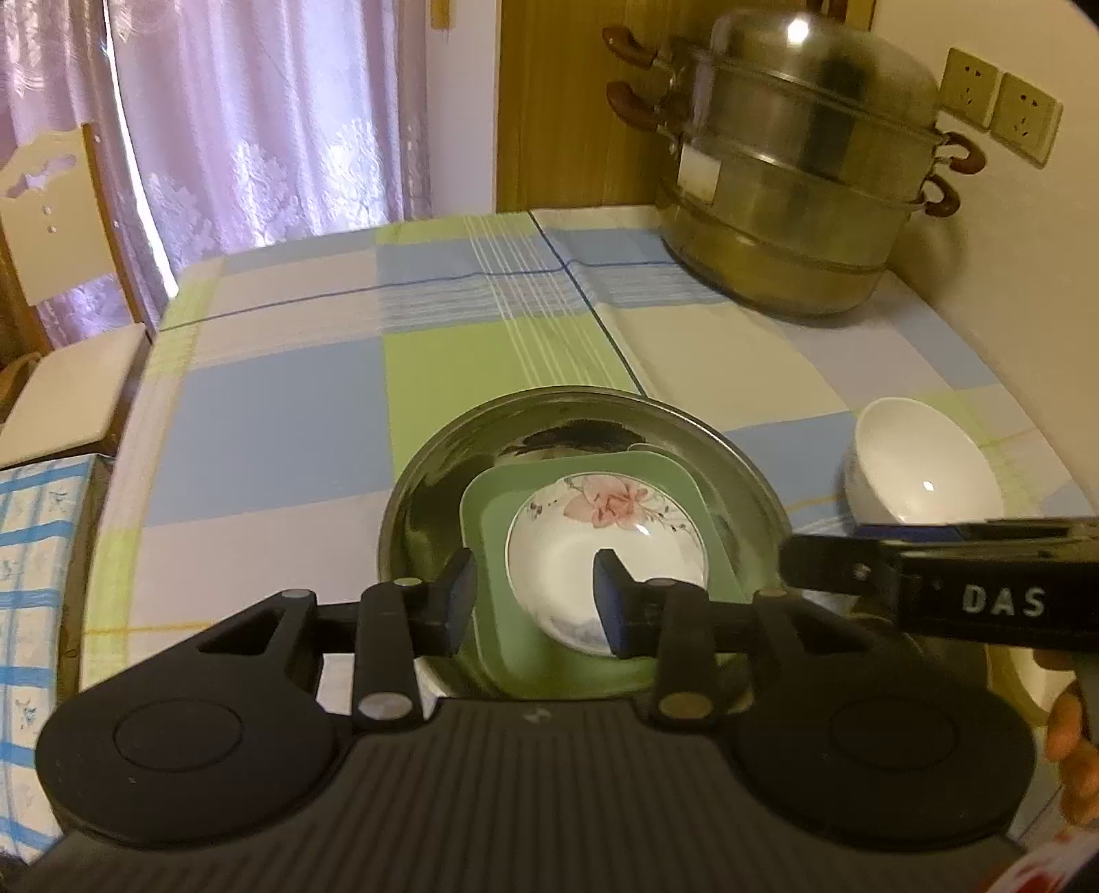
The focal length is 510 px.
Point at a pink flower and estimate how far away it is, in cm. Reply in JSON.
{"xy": [608, 500], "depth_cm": 28.4}
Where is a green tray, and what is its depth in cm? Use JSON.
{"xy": [505, 652], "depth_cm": 23.2}
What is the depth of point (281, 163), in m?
1.116
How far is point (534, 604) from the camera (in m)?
0.240
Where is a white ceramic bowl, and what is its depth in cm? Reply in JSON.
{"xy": [578, 516], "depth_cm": 28.1}
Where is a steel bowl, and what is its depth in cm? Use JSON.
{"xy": [528, 426], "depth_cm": 30.2}
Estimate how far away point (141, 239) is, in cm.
104.0
